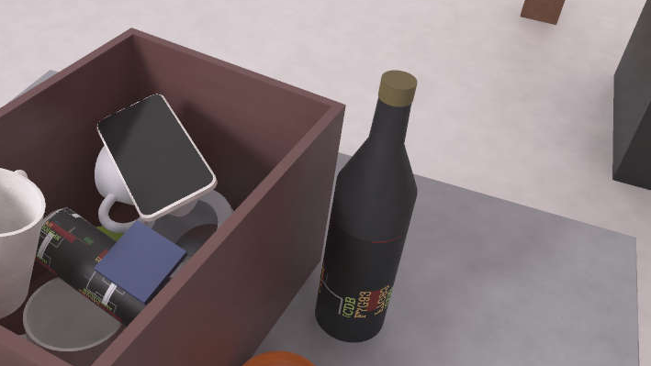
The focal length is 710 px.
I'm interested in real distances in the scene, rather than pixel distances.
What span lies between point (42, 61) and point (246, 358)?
1.960 m

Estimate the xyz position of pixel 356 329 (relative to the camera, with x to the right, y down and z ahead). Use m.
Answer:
(0.032, 0.152, 0.742)

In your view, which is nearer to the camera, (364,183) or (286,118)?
(364,183)

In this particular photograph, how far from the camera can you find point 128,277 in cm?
57.5

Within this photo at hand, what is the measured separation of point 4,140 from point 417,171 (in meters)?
1.603

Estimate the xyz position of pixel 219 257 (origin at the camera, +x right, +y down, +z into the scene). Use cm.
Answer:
(-8.1, 5.7, 54.5)

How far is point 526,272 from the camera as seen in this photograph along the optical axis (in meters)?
0.868

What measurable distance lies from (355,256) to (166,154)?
20.6cm

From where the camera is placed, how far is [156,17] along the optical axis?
2684 millimetres

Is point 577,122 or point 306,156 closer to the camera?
point 306,156

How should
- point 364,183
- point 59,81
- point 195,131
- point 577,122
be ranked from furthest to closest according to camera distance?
point 577,122 > point 195,131 > point 59,81 > point 364,183

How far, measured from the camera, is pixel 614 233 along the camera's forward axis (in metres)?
0.943

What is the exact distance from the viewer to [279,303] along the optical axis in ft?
2.450

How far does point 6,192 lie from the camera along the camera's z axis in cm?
57.7

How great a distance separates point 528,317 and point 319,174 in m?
0.302

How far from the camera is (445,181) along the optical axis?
2.118 metres

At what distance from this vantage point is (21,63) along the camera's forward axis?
2341mm

